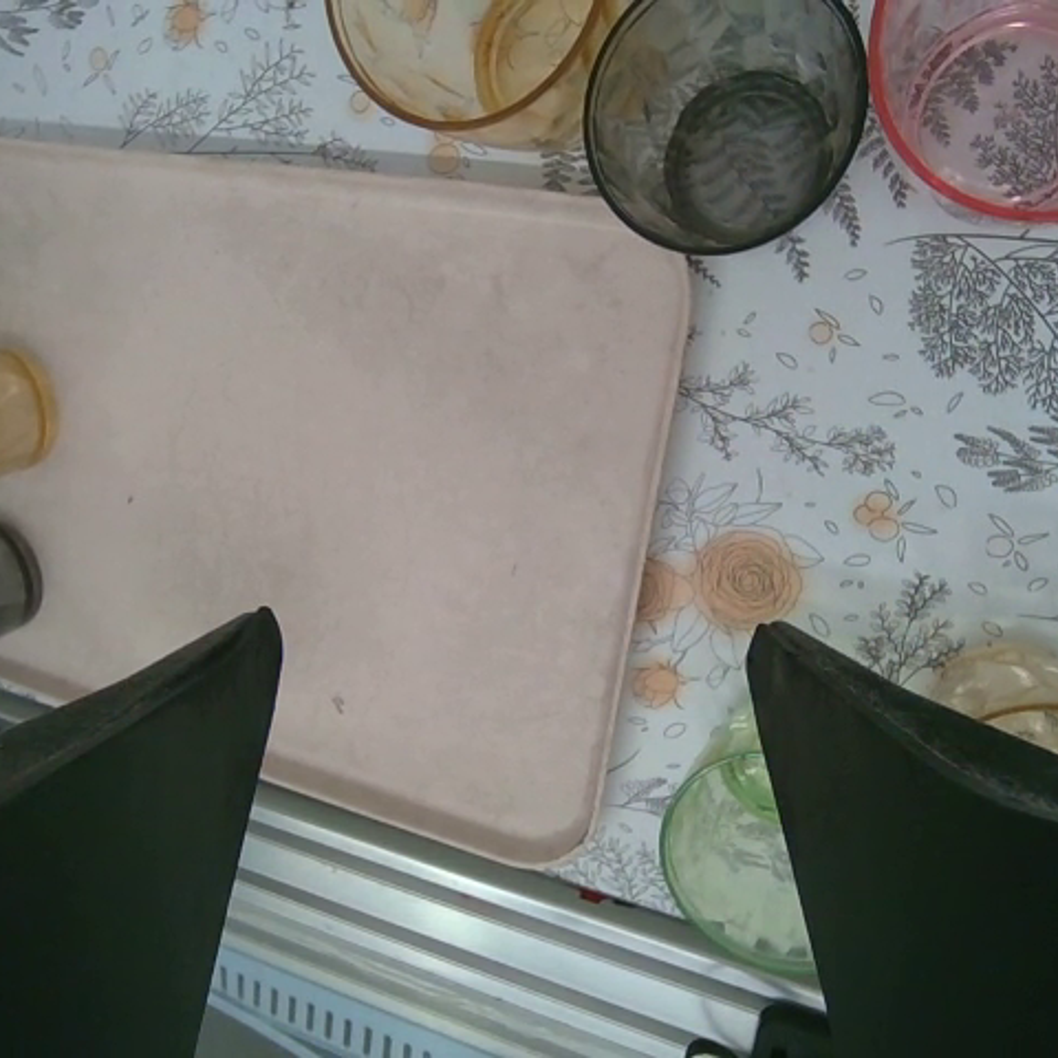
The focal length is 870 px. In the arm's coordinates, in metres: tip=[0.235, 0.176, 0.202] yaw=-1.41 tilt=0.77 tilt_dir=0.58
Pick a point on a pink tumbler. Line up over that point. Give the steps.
Pink tumbler: pixel (1048, 89)
Going straight down, the gripper lands at: (703, 492)
Gap right in the picture ≈ 0.099 m
Gap up in the picture ≈ 0.131 m
Picture right, in the arm's axes = (cos(yaw), sin(yaw)) = (cos(-1.41), sin(-1.41)) = (0.160, -0.987)
Picture up, in the arm's axes = (-sin(yaw), cos(yaw)) = (0.987, 0.160)
Move = gap right × picture right + gap up × picture up = 0.099 × (0.160, -0.987) + 0.131 × (0.987, 0.160) = (0.145, -0.077) m
Target = tip + move = (0.235, 0.176) + (0.145, -0.077) = (0.380, 0.099) m
Length of the move = √(0.145² + (-0.077)²) = 0.164 m
Lined up to begin with (within 0.02 m)? 0.164 ≥ 0.02, so no
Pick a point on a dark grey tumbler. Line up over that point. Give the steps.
Dark grey tumbler: pixel (726, 111)
Going straight down, the gripper lands at: (703, 492)
Gap right in the picture ≈ 0.002 m
Gap up in the picture ≈ 0.132 m
Picture right, in the arm's axes = (cos(yaw), sin(yaw)) = (cos(-1.41), sin(-1.41)) = (0.160, -0.987)
Picture up, in the arm's axes = (-sin(yaw), cos(yaw)) = (0.987, 0.160)
Move = gap right × picture right + gap up × picture up = 0.002 × (0.160, -0.987) + 0.132 × (0.987, 0.160) = (0.131, 0.019) m
Target = tip + move = (0.235, 0.176) + (0.131, 0.019) = (0.366, 0.195) m
Length of the move = √(0.131² + 0.019²) = 0.132 m
Lined up to begin with (within 0.02 m)? 0.132 ≥ 0.02, so no
